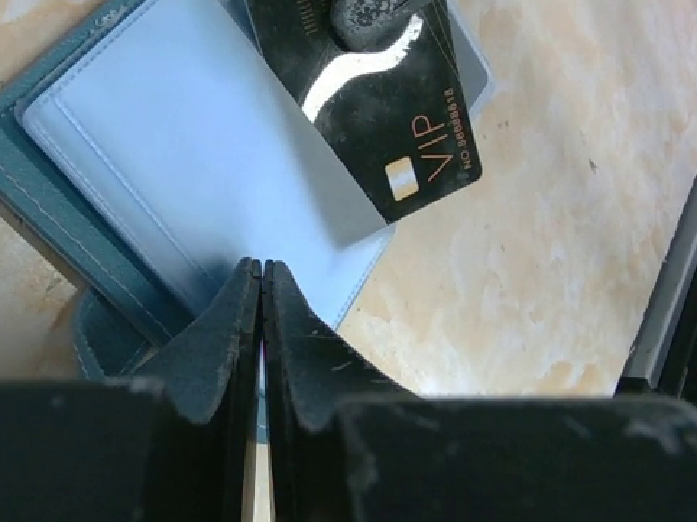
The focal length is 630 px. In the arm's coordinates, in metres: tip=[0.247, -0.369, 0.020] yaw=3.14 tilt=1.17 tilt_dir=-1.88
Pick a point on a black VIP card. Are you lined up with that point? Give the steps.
Black VIP card: at (378, 97)
Going straight down, the gripper lands at: (233, 279)
Error right in the image ~ 0.034 m
Error up in the image ~ 0.050 m
Image right, in the arm's axes = (cos(yaw), sin(yaw)) = (cos(3.14), sin(3.14)) = (-1.000, 0.002)
Image up, in the arm's axes = (-sin(yaw), cos(yaw)) = (-0.002, -1.000)
Move = error right * image right + error up * image up = 0.034 * (-1.000, 0.002) + 0.050 * (-0.002, -1.000) = (-0.034, -0.050) m
Target = tip + move = (0.247, -0.369) + (-0.034, -0.050) = (0.213, -0.419) m
Length of the move = sqrt((-0.034)**2 + (-0.050)**2) = 0.060 m
Lined up (within 0.02 m)? 0.060 >= 0.02, so no
